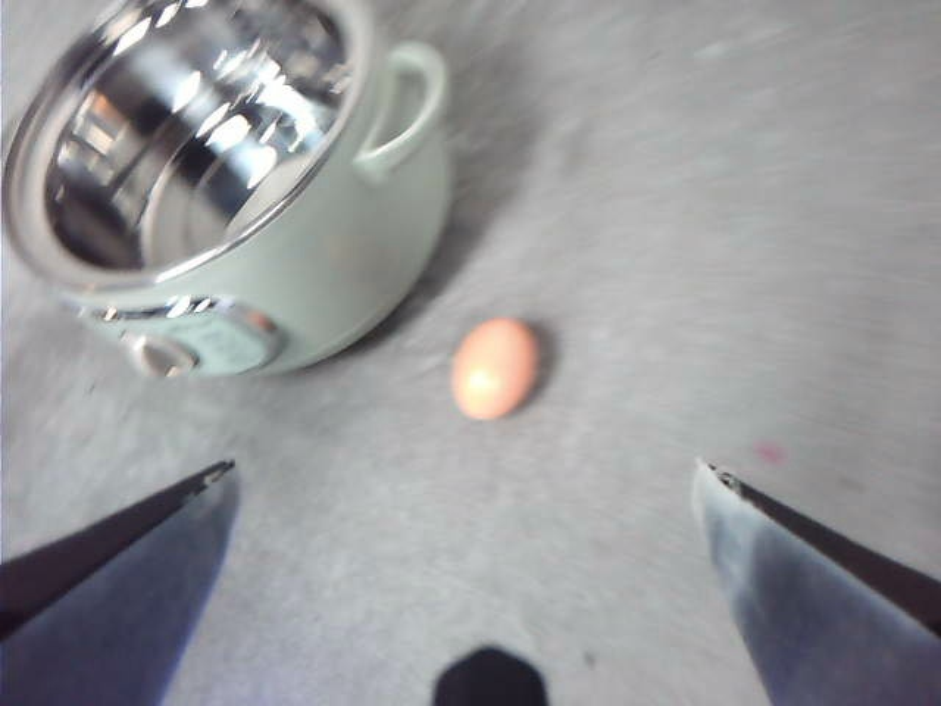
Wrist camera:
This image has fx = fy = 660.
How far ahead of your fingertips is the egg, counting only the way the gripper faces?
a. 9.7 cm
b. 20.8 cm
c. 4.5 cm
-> b
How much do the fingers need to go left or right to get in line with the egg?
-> 0.7 cm right
